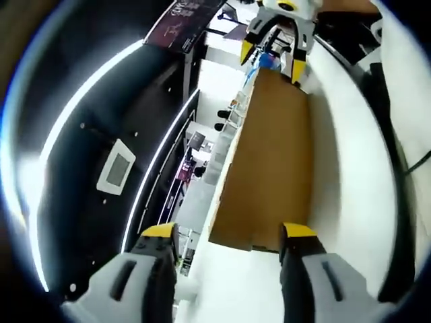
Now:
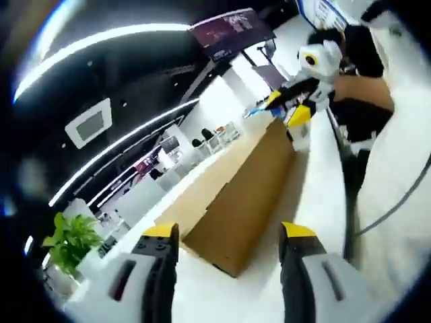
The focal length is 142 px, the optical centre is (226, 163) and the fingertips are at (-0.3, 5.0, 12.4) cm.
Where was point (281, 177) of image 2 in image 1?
[307, 126]
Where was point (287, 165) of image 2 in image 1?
[306, 112]
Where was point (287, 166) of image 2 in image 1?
[307, 113]
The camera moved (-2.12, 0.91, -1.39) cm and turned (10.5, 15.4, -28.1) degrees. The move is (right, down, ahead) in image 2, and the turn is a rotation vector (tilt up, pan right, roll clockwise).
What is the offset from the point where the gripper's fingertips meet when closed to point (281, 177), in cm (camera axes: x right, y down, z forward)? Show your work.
In image 1: (307, 126)
Lens distortion: too large to triangulate
Estimated depth ≈ 25.1 cm
Right of the camera ≈ 10.5 cm
Down from the camera ≈ 2.7 cm
From the fingertips = (right, down, depth) - fingertips = (10.5, 2.7, 25.1) - (-0.3, 5.0, 12.4) = (10.8, -2.3, 12.7) cm
Between the fingers? no
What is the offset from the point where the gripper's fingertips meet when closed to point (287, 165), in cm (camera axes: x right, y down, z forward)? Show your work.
In image 1: (306, 112)
Lens distortion: too large to triangulate
Estimated depth ≈ 27.6 cm
Right of the camera ≈ 12.7 cm
Down from the camera ≈ 0.5 cm
From the fingertips = (right, down, depth) - fingertips = (12.7, 0.5, 27.6) - (-0.3, 5.0, 12.4) = (13.0, -4.5, 15.2) cm
Between the fingers? no
